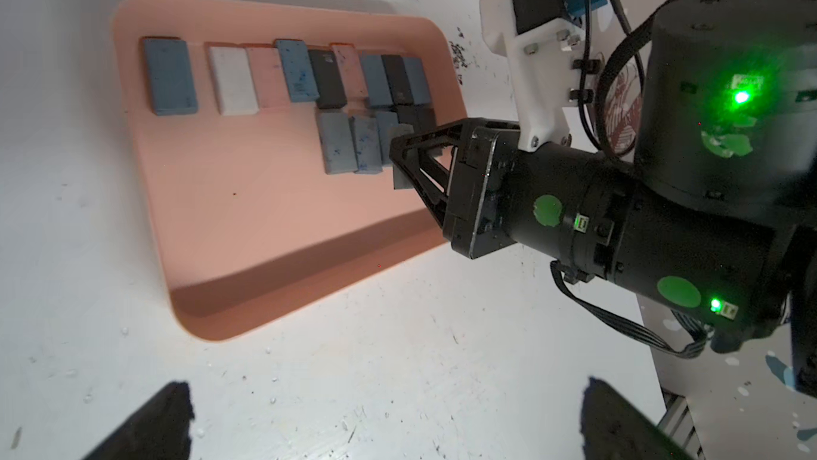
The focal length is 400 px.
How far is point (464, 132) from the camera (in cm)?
22.1
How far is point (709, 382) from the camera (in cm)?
59.1
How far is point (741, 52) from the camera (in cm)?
11.9
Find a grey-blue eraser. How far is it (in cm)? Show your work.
Pixel: (165, 51)
Opposite edges: (164, 38), (176, 114)
Apparent span = sqrt((176 - 164)**2 + (114 - 38)**2) = 77 px
True span ~ 4.7 cm
Distance = focal length * true span / apparent span = 400 * 4.7 / 77 = 24.4 cm
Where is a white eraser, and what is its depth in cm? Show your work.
Pixel: (237, 96)
Opposite edges: (227, 47), (239, 114)
Apparent span = sqrt((239 - 227)**2 + (114 - 47)**2) = 68 px
True span ~ 4.5 cm
Distance = focal length * true span / apparent span = 400 * 4.5 / 68 = 26.5 cm
